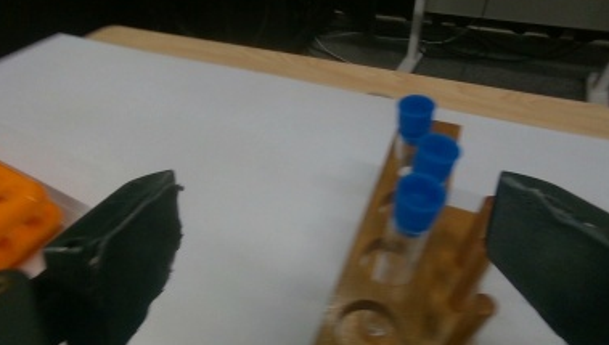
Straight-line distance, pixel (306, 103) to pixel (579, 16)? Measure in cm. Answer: 149.5 centimeters
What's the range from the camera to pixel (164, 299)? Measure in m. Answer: 0.228 meters
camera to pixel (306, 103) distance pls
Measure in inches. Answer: 15.2 inches
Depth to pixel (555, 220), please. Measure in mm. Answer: 69 millimeters
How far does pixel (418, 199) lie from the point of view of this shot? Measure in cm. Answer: 11.6 centimeters
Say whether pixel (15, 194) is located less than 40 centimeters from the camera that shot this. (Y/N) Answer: Y
